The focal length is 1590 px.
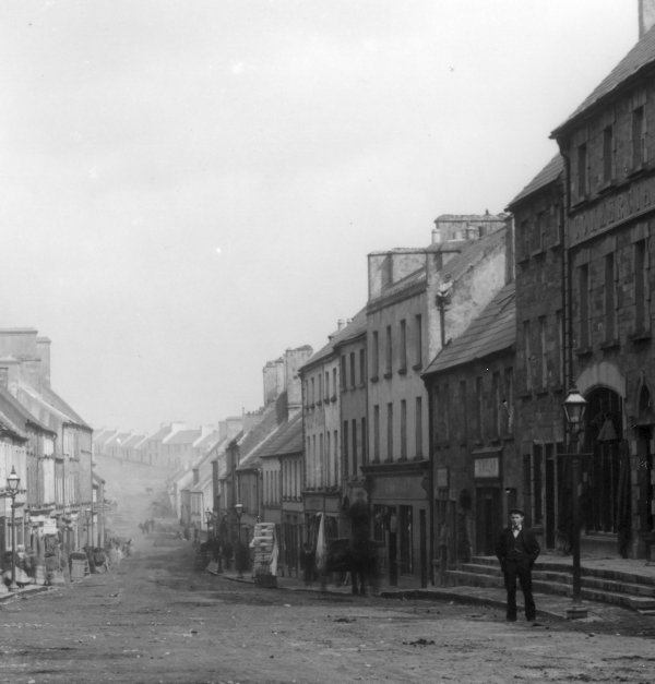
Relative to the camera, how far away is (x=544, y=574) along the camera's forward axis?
29516 mm

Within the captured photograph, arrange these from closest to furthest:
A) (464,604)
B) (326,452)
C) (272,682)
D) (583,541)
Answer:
(272,682), (464,604), (583,541), (326,452)

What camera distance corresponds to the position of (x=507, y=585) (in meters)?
22.7

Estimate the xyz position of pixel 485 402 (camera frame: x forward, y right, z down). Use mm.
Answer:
(43062, 4272, 1626)

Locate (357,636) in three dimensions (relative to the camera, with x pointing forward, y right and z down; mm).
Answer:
(20250, 382, 3754)

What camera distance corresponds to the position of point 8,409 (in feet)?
251

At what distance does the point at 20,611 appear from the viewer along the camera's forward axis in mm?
31859

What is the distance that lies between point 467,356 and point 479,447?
288 cm

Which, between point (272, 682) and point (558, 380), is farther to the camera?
point (558, 380)

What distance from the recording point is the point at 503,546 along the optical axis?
22.8 meters

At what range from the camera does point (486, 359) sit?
4234 cm

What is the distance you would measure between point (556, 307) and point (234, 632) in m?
16.5

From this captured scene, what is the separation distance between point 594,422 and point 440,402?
1537 centimetres

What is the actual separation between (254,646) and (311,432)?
52846mm

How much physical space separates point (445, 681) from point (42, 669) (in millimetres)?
4333

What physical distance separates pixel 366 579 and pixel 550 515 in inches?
314

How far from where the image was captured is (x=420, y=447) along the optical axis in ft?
168

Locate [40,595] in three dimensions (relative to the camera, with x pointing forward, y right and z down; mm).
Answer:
(45344, -8172, 7222)

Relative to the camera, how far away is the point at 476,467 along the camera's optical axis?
143 ft

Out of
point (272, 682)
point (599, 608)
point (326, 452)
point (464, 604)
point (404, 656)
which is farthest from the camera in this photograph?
point (326, 452)

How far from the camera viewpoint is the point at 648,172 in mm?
29766

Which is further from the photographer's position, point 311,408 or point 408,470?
point 311,408
